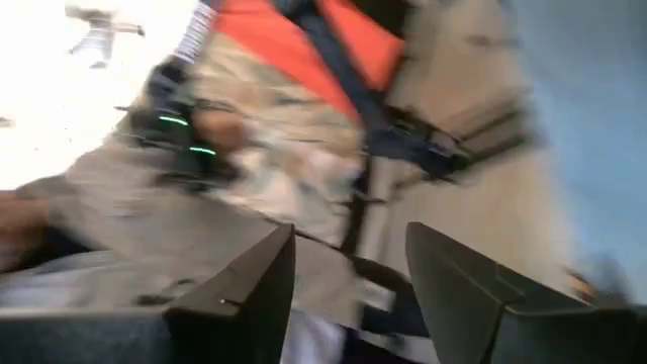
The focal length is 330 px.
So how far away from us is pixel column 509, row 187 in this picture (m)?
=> Its depth is about 1.434 m.
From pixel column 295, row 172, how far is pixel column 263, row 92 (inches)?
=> I'd say 26.2 in.
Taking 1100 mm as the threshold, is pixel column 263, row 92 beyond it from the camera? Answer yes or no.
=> Yes
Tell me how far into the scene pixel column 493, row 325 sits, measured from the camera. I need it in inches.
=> Roughly 2.4 in.
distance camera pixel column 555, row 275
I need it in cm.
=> Roughly 108.5 cm from the viewpoint.
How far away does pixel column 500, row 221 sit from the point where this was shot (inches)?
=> About 54.8 in.
